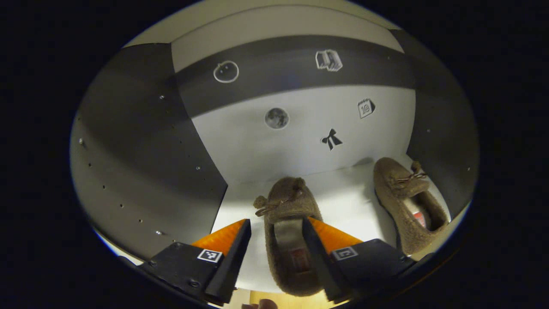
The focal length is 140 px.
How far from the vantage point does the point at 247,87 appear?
19.2 centimetres

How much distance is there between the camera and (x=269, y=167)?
29.0 centimetres

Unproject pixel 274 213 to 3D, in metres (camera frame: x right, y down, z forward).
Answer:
(0.001, 0.077, 0.150)

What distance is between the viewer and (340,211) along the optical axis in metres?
0.20

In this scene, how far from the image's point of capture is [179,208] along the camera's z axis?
0.512ft

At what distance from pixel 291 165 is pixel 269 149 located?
0.204 feet

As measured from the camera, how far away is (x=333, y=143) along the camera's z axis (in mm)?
251

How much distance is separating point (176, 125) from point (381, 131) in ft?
1.30

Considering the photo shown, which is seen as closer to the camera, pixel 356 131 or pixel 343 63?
pixel 343 63

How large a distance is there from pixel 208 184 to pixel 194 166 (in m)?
0.06

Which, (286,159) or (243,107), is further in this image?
(286,159)

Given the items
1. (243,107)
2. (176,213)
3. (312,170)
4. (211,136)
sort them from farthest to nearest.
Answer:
(312,170) → (211,136) → (243,107) → (176,213)

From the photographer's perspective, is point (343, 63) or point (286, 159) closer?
point (343, 63)

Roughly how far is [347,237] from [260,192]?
22.3cm

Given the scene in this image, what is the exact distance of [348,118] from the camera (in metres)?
0.22

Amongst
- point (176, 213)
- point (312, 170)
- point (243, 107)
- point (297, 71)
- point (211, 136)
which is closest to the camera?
point (176, 213)

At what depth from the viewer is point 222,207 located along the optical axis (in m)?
0.26

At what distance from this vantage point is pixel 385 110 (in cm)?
19.2

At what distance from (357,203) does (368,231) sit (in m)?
0.07

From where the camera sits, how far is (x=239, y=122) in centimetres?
23.1

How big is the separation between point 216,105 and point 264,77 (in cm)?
10.0

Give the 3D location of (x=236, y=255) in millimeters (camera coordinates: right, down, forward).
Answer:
(-29, 88, 78)

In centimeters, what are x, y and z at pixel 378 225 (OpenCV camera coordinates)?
(16.6, 12.5, 14.3)
